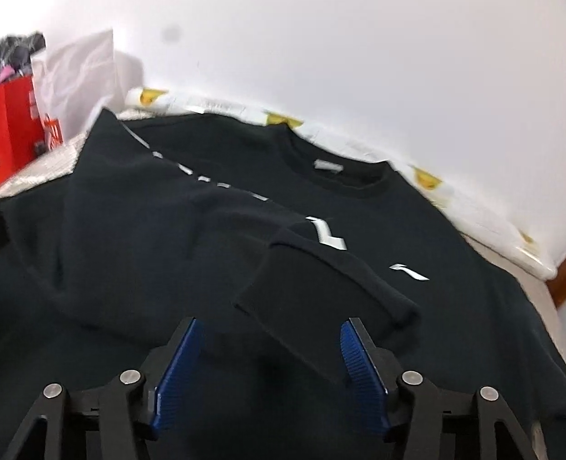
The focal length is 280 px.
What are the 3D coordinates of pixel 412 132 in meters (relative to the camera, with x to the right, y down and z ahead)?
(0.228, -0.173, 0.435)

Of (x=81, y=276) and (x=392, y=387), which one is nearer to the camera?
(x=392, y=387)

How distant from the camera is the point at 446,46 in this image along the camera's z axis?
1.142 feet

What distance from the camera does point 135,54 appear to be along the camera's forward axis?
0.421 m

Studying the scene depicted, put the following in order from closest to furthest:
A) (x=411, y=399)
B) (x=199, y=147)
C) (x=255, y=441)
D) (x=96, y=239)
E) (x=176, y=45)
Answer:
(x=411, y=399), (x=255, y=441), (x=96, y=239), (x=199, y=147), (x=176, y=45)

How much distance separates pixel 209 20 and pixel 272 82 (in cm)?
19.8

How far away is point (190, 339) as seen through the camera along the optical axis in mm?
92

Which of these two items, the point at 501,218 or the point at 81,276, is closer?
the point at 81,276

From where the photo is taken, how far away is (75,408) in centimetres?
5.0

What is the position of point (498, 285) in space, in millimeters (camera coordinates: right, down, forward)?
(301, 69, 300)

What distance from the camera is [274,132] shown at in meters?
0.392

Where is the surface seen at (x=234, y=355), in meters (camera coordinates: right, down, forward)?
(-0.029, 0.077, 0.159)

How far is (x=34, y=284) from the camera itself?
14.6 cm

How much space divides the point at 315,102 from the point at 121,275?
0.416m

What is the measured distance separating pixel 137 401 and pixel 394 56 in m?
0.545

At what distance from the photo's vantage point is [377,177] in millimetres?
396

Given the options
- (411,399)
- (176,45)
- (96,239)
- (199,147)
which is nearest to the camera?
(411,399)

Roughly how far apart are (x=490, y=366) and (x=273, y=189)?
31.9 cm

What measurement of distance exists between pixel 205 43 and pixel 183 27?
2.77 inches

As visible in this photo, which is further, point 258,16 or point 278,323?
point 258,16

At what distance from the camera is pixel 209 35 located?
0.444 meters

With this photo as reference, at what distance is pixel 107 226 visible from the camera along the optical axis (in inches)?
6.89

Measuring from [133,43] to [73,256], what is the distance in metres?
0.483
